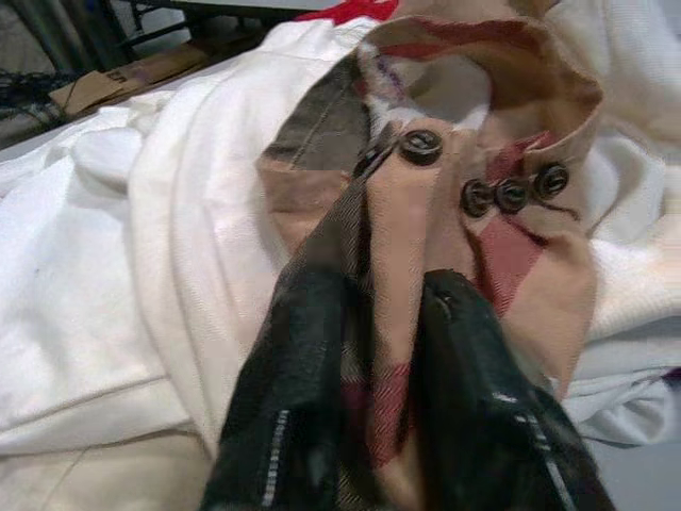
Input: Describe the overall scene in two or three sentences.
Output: A gripper with two dark fingers is positioned over a tan plaid garment with dark buttons. The garment lies among a pile of mostly white and cream clothing. A piece of brown cardboard and some dark items can be seen in the upper left background.
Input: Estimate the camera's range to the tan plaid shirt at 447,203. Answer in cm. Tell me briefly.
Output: In camera coordinates, the tan plaid shirt at 447,203 has a depth of 10.9 centimetres.
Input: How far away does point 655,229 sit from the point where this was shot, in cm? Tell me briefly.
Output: From the lens, point 655,229 is about 13.4 centimetres away.
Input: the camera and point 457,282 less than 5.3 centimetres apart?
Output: no
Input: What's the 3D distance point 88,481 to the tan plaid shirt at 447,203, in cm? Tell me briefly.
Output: The real-world distance between point 88,481 and the tan plaid shirt at 447,203 is approximately 14.4 centimetres.
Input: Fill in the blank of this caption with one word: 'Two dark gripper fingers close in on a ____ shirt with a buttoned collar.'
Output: Plaid
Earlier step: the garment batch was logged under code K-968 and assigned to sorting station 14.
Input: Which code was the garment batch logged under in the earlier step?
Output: Code K-968
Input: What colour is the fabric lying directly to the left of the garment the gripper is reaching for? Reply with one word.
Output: White
